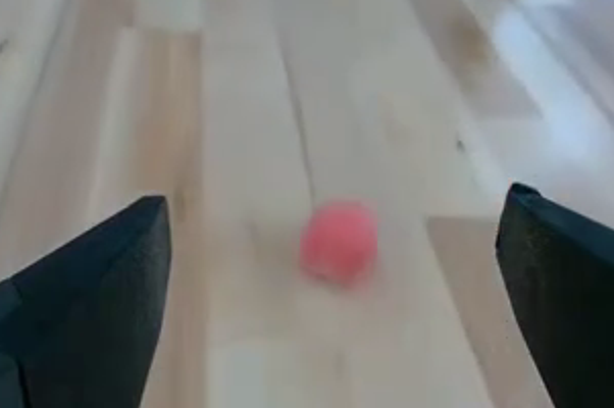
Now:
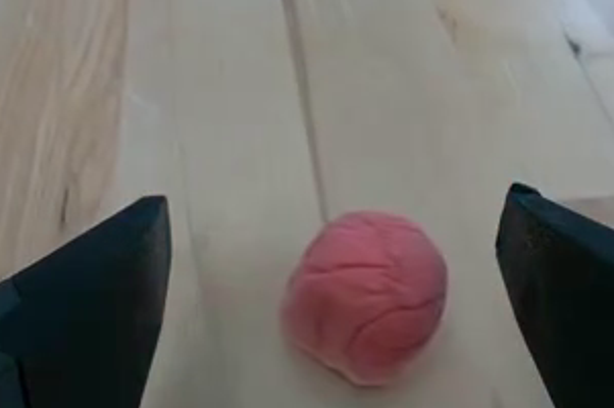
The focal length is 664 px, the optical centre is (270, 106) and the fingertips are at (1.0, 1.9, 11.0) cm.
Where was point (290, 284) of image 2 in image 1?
[301, 237]
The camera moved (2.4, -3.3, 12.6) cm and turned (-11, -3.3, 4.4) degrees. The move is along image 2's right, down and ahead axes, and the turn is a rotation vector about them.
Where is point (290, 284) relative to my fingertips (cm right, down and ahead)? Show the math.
Same point in image 1: (301, 237)
Lens distortion: small
With the camera's turn undone = (301, 237) rotated by (11, 3.3, -4.4) degrees = (344, 104)
Disparity in y = 104 − 284 = -180 px
Pixels from centre = 104 − 106 = -2 px
Depth = (focal length × move down − pixels from centre × move ahead) / disparity = (664 × (-3.3) − (-2) × 12.6) / (-180) = (-2191.2 − (-25.2)) / (-180) = -2166 / (-180) = 12.0 cm
Right of the camera = (x − centre x) × depth / focal length = (290 − 270) × 12.0 / 664 = 0.4 cm
Down from the camera = (y − centre y) × depth / focal length = (284 − 106) × 12.0 / 664 = 3.2 cm
Offset = (right, down, depth) − fingertips = (0.4, 3.2, 12.0) − (1.0, 1.9, 11.0) = (-0.6, 1.3, 1.0) cm
Is that point where the fingertips would close? maybe
